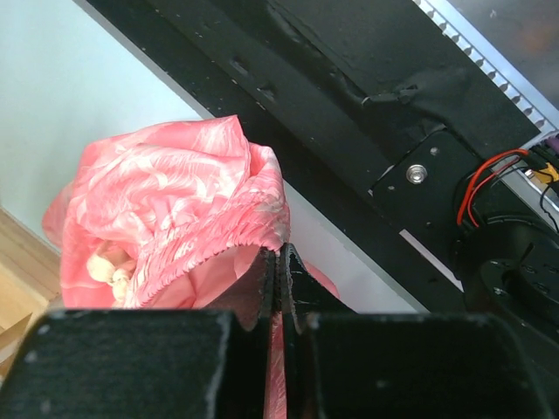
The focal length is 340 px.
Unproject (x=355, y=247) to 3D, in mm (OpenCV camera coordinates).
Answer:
(64, 31, 295)

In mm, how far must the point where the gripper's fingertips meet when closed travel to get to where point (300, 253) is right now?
161

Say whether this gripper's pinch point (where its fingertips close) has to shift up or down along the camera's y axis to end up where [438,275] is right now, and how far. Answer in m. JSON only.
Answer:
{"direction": "down", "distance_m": 0.036}

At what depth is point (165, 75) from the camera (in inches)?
10.98

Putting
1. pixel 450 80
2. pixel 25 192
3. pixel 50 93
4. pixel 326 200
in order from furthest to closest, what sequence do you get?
pixel 25 192
pixel 50 93
pixel 326 200
pixel 450 80

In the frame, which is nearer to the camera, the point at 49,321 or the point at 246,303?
the point at 49,321

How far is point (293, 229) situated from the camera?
0.30 m

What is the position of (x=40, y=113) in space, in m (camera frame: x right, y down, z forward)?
(-0.233, -0.095, 0.325)

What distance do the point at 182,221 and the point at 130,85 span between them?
0.522 feet

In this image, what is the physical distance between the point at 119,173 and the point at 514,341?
9.45 inches

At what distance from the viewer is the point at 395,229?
10.60 inches

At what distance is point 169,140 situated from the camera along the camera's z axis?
0.23 m

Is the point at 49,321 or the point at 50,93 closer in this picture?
the point at 49,321

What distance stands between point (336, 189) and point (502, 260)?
0.436 ft

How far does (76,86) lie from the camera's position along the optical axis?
11.88 inches

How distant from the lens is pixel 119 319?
34mm

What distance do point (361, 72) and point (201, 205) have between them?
138 millimetres

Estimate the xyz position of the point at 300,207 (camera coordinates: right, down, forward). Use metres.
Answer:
(0.015, -0.004, 0.292)

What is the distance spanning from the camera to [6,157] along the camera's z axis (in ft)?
1.18

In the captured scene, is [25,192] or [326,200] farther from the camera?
[25,192]

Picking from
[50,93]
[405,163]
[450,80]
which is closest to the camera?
[450,80]

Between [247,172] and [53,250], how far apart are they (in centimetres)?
33.5

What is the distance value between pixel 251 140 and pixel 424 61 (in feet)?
0.46

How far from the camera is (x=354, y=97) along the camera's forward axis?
0.776 ft

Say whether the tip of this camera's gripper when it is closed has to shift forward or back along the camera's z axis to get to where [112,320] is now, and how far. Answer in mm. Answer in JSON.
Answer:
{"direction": "back", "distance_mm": 115}

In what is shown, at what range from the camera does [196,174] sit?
0.676ft

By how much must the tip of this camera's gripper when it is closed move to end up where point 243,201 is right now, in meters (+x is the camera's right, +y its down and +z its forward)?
(-0.017, -0.023, 0.019)
